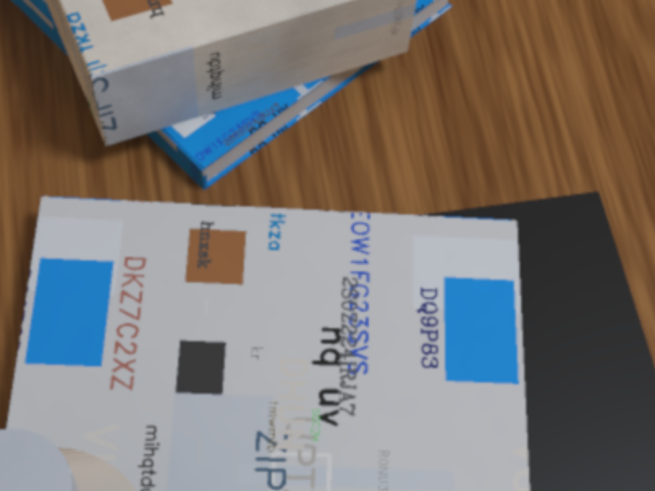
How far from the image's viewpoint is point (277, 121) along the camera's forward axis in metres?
0.544

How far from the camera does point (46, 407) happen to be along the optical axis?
46.1 centimetres

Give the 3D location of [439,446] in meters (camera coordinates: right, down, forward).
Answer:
(0.043, 0.078, 0.461)

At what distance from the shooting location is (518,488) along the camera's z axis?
455 millimetres

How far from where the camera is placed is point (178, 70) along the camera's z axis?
496 millimetres

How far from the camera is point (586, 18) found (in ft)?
1.939

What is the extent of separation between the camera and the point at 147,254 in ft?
1.624

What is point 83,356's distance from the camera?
47.2 cm

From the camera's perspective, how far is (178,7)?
49.6 centimetres

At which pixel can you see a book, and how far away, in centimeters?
(283, 367), 47.4 centimeters
